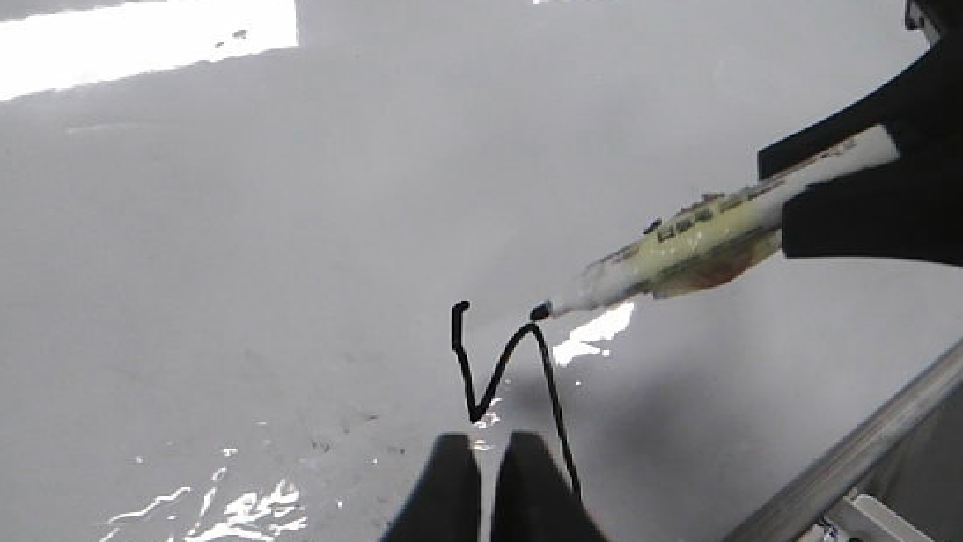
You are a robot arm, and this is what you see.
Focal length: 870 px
distance left right from fingers to the marker at (720, 236), in centimetres? Format: JSON Positive means left. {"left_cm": -7.3}
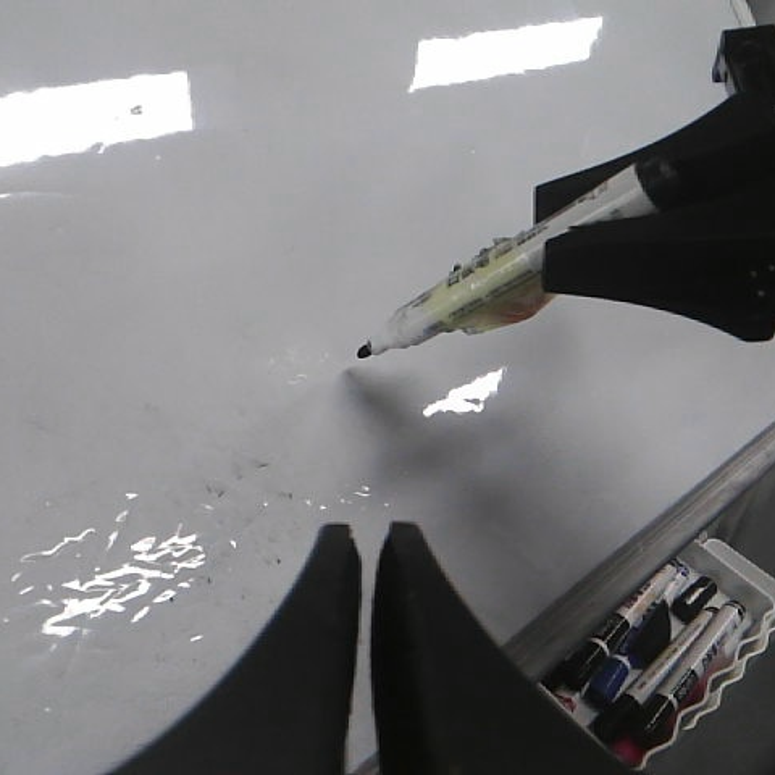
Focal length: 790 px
distance left right from fingers to the marker at (491, 291), in centimetres? Format: JSON Count left as positive. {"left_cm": -4.1}
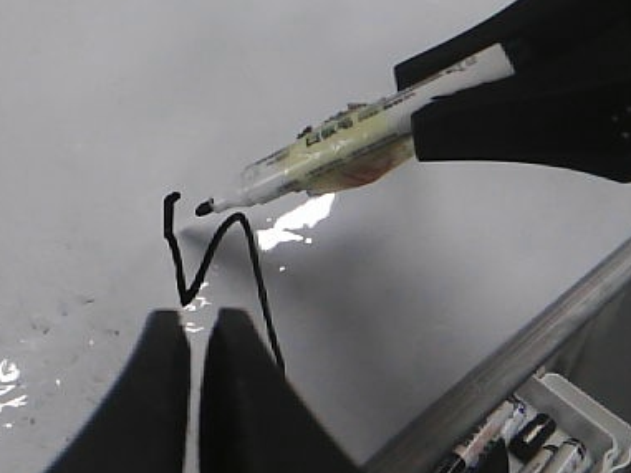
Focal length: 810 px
distance left right from fingers to the marker at (338, 154), in centimetres? Format: JSON Use signs: + is left. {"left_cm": -5.0}
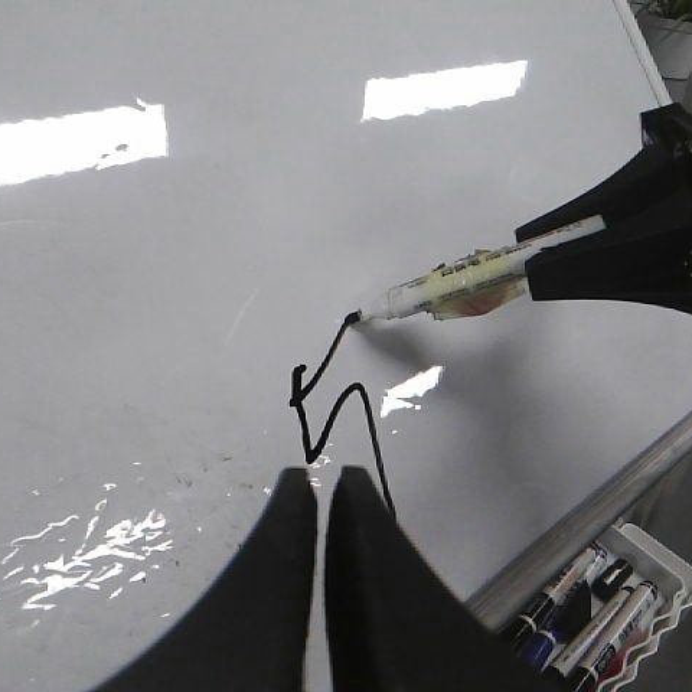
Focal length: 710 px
distance left right from fingers to the marker at (475, 284), in centimetres? Format: JSON Use signs: + is left. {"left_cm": -6.9}
